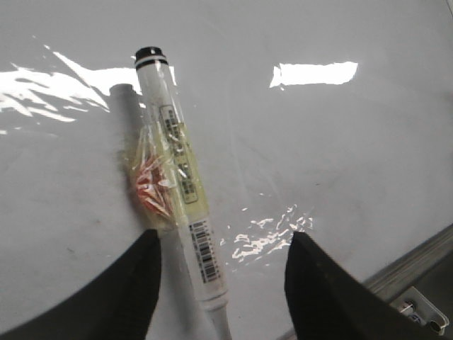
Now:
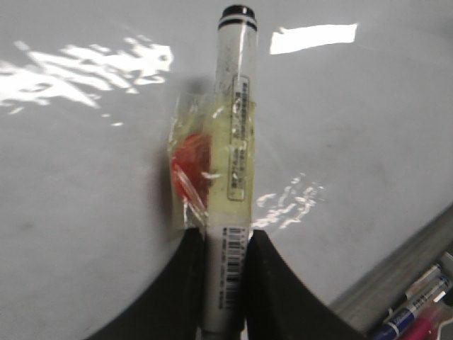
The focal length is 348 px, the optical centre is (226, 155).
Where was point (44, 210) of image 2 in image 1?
[103, 211]
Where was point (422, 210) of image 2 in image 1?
[394, 248]
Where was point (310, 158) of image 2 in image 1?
[303, 193]
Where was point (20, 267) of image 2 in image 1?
[83, 252]
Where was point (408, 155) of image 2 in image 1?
[385, 199]
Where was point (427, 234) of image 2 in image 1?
[397, 269]
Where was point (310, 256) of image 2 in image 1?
hidden
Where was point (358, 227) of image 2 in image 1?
[338, 255]
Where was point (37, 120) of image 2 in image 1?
[104, 143]
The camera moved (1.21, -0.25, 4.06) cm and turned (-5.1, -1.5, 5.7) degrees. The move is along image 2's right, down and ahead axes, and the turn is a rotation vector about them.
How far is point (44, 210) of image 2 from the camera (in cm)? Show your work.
Match in image 1: (103, 211)
Lens distortion: small
With the camera's turn undone = (103, 211) rotated by (5.1, 1.5, -5.7) degrees = (119, 190)
Parallax in x = 119 - 44 = 75 px
Pixels from centre = 119 - 226 = -107 px
Depth = (focal length * move right - pixels from centre * move ahead) / parallax = (348 * 1.21 - (-107) * 4.06) / 75 = (421.08 - (-434.42)) / 75 = 855.5 / 75 = 11.4 cm
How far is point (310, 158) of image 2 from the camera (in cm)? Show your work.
Match in image 1: (303, 193)
Lens distortion: small
With the camera's turn undone = (303, 193) rotated by (5.1, 1.5, -5.7) degrees = (314, 154)
Parallax in x = 314 - 310 = 4 px, too small to triangulate
Depth by eye ≈ 19.0 cm
